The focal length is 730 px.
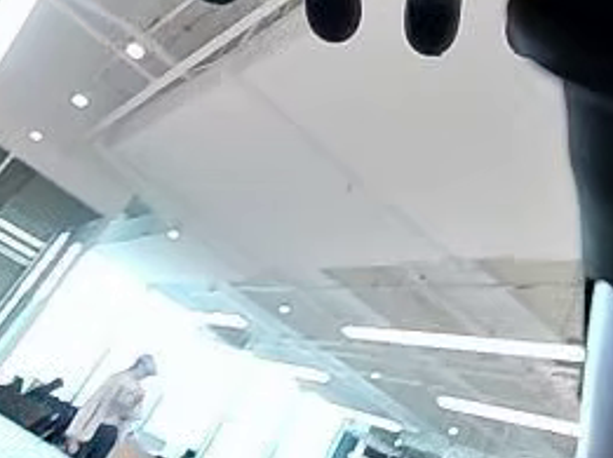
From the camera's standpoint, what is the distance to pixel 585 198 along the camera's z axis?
7.0 cm

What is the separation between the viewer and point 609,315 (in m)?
0.072

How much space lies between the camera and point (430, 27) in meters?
0.200

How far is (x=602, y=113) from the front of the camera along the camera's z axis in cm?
6.3
